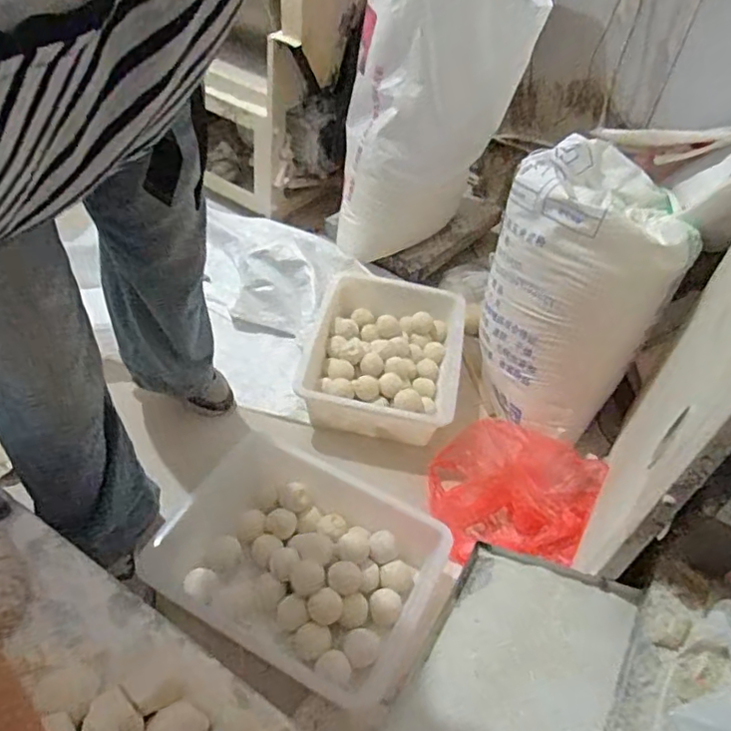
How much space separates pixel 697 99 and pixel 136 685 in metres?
1.639

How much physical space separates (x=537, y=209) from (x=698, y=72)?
0.735 m

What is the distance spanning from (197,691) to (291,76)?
131.5 cm

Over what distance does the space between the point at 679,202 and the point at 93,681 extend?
3.741 feet

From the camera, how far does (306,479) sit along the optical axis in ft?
3.526

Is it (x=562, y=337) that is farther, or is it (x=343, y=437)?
(x=343, y=437)

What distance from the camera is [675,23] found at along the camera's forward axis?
4.433 ft

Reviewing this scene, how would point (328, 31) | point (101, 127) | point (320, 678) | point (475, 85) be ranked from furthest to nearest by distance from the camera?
point (328, 31)
point (475, 85)
point (320, 678)
point (101, 127)

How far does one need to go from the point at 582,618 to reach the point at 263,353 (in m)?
0.892

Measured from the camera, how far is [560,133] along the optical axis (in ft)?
5.205

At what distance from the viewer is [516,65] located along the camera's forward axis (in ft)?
3.899

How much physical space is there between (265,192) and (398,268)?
41.9 centimetres

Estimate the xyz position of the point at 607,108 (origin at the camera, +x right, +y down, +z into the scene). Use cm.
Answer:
(61.9, -65.7, 150.4)

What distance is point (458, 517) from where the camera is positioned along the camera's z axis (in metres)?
1.098

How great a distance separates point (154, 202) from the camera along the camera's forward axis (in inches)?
28.87

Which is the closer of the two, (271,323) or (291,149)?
(271,323)

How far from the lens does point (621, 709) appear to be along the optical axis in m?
0.556

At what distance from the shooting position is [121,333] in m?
1.043

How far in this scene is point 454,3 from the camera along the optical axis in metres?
1.097

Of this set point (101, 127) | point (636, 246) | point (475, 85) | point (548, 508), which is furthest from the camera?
point (475, 85)

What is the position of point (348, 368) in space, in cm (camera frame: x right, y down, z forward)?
(-3.6, 0.6, 125.9)

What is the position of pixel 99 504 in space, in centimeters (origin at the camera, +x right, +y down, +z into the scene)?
(-38.7, 20.1, 86.0)

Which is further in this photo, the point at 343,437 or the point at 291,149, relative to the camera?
the point at 291,149
